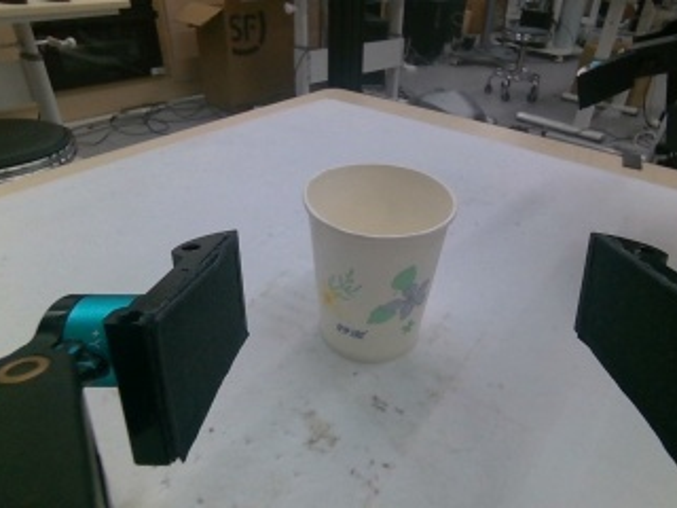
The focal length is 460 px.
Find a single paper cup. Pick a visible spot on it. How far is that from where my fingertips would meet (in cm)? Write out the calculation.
Where the fingertips would meet: at (409, 284), depth ≈ 11.4 cm
Single paper cup: at (377, 259), depth ≈ 19.4 cm
Forward = object depth − fingertip depth = 19.4 − 11.4 = 8.0 cm
Right of the fingertips ≈ -0.7 cm
Down from the fingertips ≈ -0.5 cm
Straight-line distance = √(forward² + right² + down²) = √(8.0² + (-0.7)² + (-0.5)²) = 8.0 cm
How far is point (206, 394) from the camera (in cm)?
8.2
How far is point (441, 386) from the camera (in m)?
0.223
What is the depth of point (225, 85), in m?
2.401
